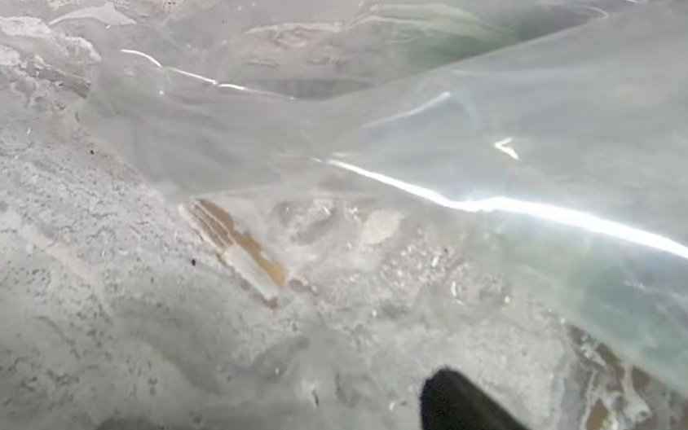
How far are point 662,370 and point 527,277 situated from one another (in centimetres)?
3.6

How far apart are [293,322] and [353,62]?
0.106 metres

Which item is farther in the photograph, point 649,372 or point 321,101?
point 321,101

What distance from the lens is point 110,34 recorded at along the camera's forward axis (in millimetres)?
209

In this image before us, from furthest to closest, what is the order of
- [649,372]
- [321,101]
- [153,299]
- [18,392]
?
1. [321,101]
2. [649,372]
3. [153,299]
4. [18,392]

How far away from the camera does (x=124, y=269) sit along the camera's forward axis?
165 mm

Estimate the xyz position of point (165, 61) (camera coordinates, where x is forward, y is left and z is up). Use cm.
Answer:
(20.9, 7.0, 5.7)

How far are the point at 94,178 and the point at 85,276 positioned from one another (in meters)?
0.034

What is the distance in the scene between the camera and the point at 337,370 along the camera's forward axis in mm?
169

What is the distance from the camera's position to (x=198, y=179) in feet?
0.611

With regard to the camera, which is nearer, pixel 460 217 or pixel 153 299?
pixel 153 299

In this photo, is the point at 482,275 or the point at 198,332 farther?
the point at 482,275

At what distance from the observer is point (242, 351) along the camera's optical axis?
16.4 cm

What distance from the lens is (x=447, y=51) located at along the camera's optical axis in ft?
0.797

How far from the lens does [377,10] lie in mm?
248

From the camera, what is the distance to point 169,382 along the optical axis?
0.506ft

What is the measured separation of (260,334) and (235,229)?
0.104ft

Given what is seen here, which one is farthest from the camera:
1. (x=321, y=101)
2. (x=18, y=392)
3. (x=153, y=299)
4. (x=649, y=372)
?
(x=321, y=101)

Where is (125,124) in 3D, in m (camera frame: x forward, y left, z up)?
(0.189, 0.079, 0.030)

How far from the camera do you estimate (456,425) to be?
11.1 centimetres

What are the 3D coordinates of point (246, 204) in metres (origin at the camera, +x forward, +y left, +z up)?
(0.186, 0.033, 0.003)

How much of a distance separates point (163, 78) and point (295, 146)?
0.058 m
